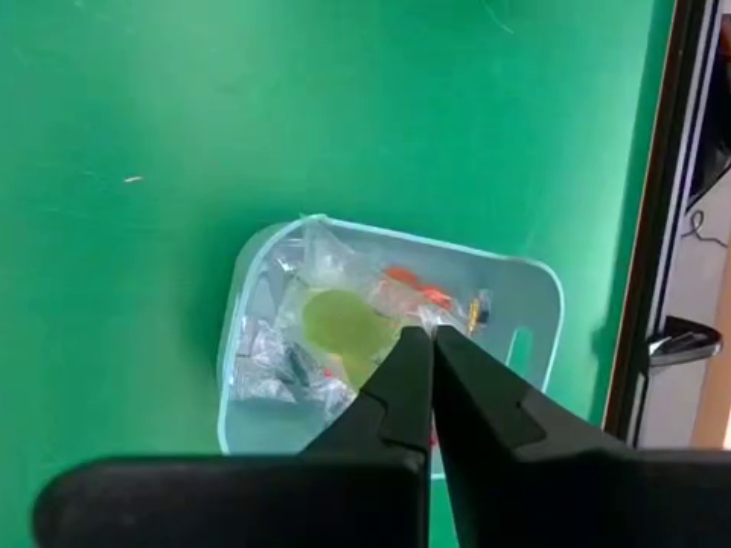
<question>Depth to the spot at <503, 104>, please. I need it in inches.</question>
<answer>10.7 in</answer>
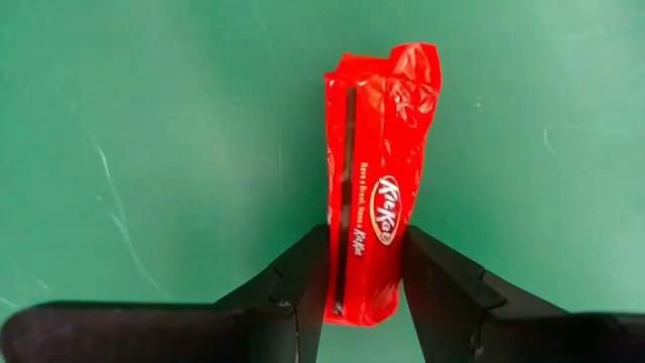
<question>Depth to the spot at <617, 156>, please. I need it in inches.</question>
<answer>4.4 in</answer>
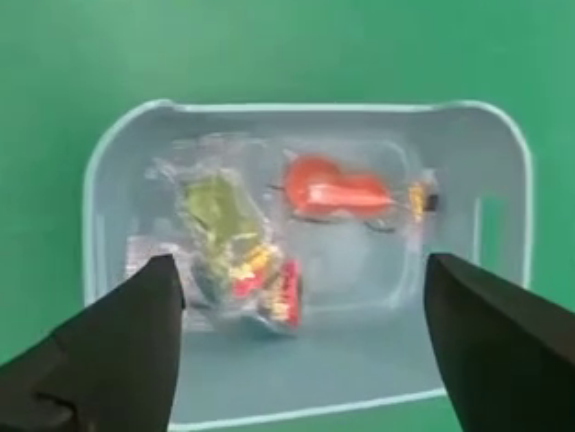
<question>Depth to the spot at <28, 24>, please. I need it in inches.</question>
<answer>8.3 in</answer>
